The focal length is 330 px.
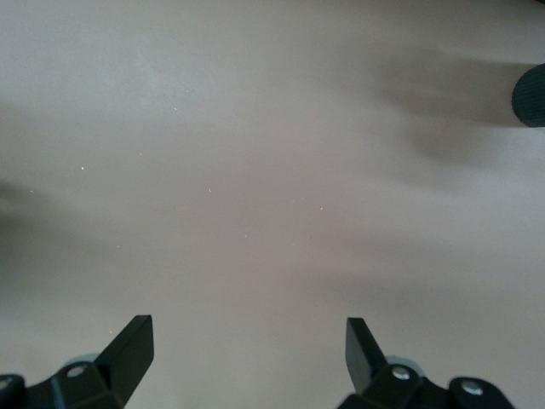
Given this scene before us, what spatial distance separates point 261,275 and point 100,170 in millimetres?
331

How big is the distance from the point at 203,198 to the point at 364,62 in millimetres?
341

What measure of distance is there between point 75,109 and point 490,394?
63.0 centimetres

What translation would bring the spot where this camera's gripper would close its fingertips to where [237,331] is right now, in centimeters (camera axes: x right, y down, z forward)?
(-5.9, 17.3, 44.4)

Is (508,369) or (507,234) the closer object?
(507,234)

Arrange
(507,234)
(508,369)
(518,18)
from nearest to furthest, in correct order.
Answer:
(518,18) < (507,234) < (508,369)

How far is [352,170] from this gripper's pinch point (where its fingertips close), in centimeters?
42.4

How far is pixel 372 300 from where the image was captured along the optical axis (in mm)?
589

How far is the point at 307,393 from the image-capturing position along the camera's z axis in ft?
2.063

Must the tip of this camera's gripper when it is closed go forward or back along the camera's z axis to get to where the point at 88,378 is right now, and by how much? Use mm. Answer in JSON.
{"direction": "back", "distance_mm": 58}

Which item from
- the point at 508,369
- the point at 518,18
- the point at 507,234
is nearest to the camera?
the point at 518,18

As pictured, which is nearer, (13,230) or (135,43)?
(135,43)

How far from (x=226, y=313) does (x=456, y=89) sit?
54.3cm

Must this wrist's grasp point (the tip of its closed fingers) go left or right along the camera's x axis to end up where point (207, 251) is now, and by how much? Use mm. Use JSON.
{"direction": "left", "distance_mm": 107}

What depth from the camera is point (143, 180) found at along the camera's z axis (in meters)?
0.558

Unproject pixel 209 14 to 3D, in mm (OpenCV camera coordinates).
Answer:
(-102, -297, 506)

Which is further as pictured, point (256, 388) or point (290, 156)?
point (256, 388)

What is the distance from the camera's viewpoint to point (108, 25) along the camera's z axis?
0.513 metres

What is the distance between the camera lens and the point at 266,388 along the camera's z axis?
629mm

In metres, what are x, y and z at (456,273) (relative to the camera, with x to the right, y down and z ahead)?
(0.319, 0.120, 0.575)

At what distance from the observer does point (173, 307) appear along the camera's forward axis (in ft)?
1.975

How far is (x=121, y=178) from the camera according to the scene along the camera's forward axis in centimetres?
55.9

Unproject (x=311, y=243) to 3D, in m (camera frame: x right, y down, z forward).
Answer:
(0.063, 0.065, 0.572)

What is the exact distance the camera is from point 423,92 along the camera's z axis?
1.703ft

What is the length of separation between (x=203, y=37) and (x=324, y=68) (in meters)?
0.197

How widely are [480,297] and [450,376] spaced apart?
0.163 meters

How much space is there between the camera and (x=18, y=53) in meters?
0.525
